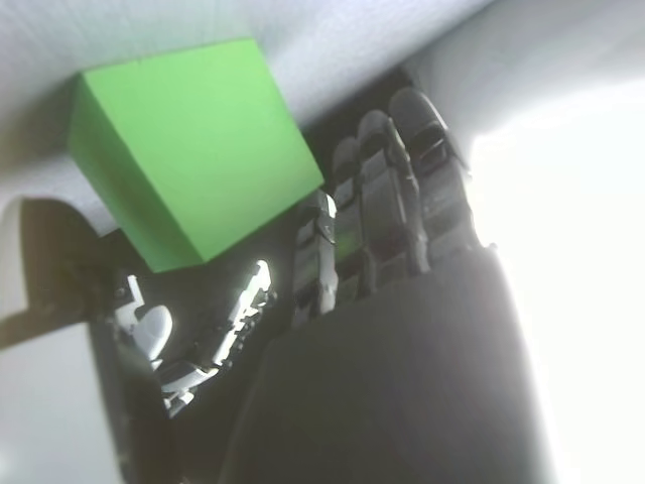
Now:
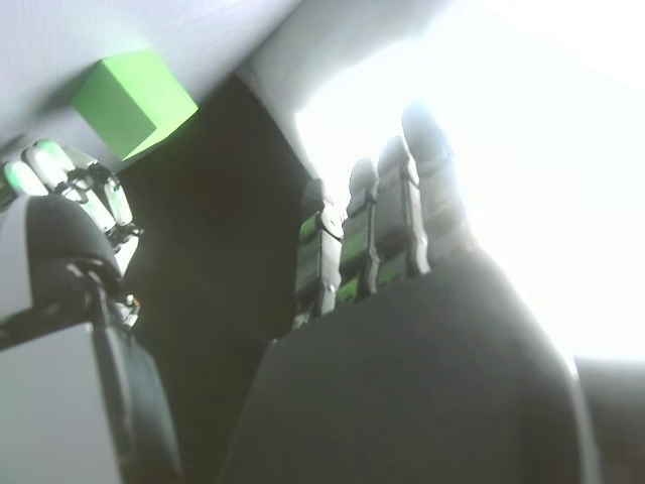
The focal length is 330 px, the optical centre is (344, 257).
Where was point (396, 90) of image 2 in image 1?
out of view
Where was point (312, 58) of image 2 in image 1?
[543, 58]
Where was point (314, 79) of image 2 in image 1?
[533, 92]
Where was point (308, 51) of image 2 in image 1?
[540, 45]
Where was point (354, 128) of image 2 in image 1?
[578, 182]
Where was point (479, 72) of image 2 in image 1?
out of view
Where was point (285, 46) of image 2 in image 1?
[497, 33]
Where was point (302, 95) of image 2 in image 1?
[500, 113]
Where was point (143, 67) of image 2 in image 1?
[210, 79]
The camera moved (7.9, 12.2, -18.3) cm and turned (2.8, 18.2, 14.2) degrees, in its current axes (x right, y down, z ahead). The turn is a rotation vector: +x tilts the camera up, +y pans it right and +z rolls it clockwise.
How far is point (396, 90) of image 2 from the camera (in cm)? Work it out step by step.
In image 1: out of view, so can't triangulate
Depth by eye ≈ 48.2 cm
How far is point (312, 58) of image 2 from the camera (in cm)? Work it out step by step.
In image 1: (543, 58)
Lens distortion: small
Without the rotation = (543, 58) rotated by (-2.8, -18.2, -14.2) degrees = (373, 73)
Disparity in x = 373 - 312 = 61 px
Pixels from centre = 373 - 344 = 29 px
Depth = (focal length × move right - pixels from centre × move ahead) / disparity = (330 × 7.9 - 29 × (-18.3)) / 61 = (2607 - (-530.7)) / 61 = 3137.7 / 61 = 51.4 cm
